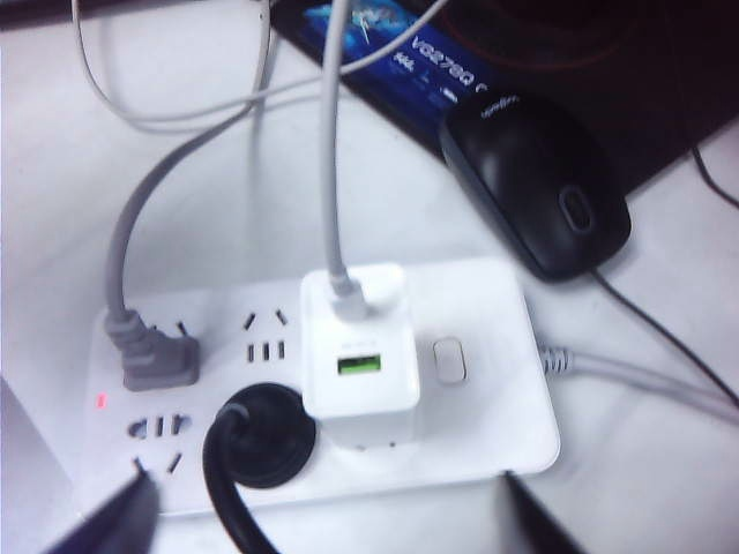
| the charger at (358, 369) → the socket at (485, 335) length (cm) | 8.8 |
| farther one between the point at (142, 281) and the grey ribbed plug at (150, 353) | point at (142, 281) |
| the black round plug at (260, 444) distance from viewpoint (cm) | 18.8 |
| measured depth of the socket at (485, 335) (cm) | 22.0 |
| distance from camera to the charger at (358, 369) (cm) | 14.7 |
| camera range to the black mouse at (538, 191) (cm) | 23.9 |
